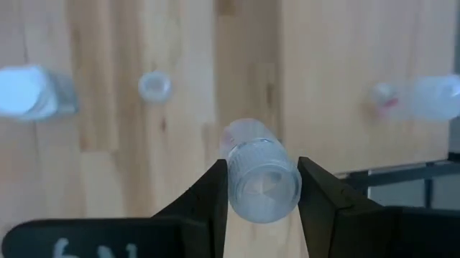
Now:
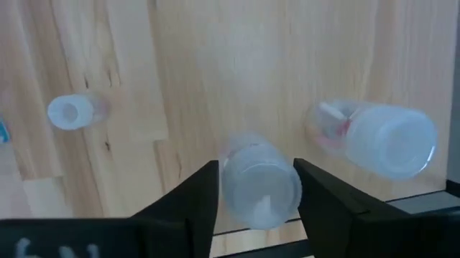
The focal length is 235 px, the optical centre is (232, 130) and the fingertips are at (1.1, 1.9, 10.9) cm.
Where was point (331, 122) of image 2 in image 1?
[383, 99]
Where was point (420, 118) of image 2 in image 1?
[456, 84]
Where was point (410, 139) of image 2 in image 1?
[451, 96]
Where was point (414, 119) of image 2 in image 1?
[453, 84]
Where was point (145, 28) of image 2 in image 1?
[207, 28]
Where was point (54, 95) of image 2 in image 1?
[124, 75]
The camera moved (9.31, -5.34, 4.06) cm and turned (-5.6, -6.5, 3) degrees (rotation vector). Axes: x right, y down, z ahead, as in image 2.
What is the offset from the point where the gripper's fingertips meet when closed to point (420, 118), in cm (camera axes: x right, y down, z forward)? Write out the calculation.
Match in image 1: (456, 84)
Lens distortion: small
With the camera's turn undone = (456, 84) rotated by (5.6, 6.5, -3) degrees = (517, 37)
Parallax in x = 517 − 420 = 97 px
Pixels from centre = 517 − 232 = 285 px
Depth = (focal length × move right − pixels from centre × move ahead) / parallax = (235 × 9.31 − 285 × 4.06) / 97 = (2187.85 − 1157.1) / 97 = 1030.75 / 97 = 10.6 cm
Right of the camera = (x − centre x) × depth / focal length = (420 − 232) × 10.6 / 235 = 8.5 cm
Down from the camera = (y − centre y) × depth / focal length = (118 − 130) × 10.6 / 235 = -0.5 cm
From the fingertips = (right, down, depth) − fingertips = (8.5, -0.5, 10.6) − (1.1, 1.9, 10.9) = (7.4, -2.4, -0.3) cm
Between the fingers? no
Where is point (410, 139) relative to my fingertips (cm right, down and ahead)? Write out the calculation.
Match in image 1: (451, 96)
Lens distortion: small
With the camera's turn undone = (451, 96) rotated by (5.6, 6.5, -3) degrees = (510, 52)
Parallax in x = 510 − 410 = 100 px
Pixels from centre = 510 − 232 = 278 px
Depth = (focal length × move right − pixels from centre × move ahead) / parallax = (235 × 9.31 − 278 × 4.06) / 100 = (2187.85 − 1128.68) / 100 = 1059.17 / 100 = 10.6 cm
Right of the camera ≈ 8.2 cm
Down from the camera ≈ 0.4 cm
From the fingertips = (right, down, depth) − fingertips = (8.2, 0.4, 10.6) − (1.1, 1.9, 10.9) = (7.1, -1.5, -0.3) cm
Between the fingers? no
